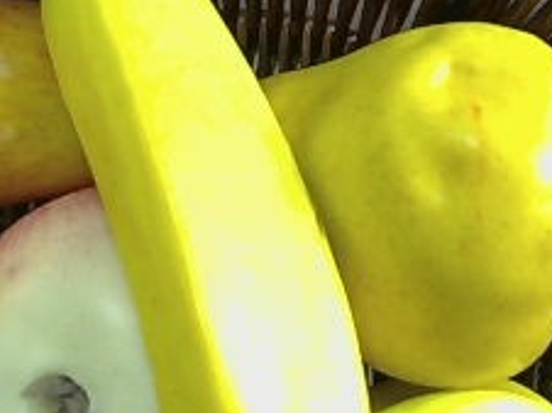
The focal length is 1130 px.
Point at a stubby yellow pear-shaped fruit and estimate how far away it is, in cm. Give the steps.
Position in the image: (455, 147)
Endpoints: (410, 30), (533, 360)
Apparent size = √((533 - 410)² + (360 - 30)²) = 352 px
Real size ≈ 7.1 cm
Depth = focal length · real size / apparent size = 1130 · 7.1 / 352 = 22.8 cm
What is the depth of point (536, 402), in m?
0.240
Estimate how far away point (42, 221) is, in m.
0.255
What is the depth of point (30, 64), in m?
0.265
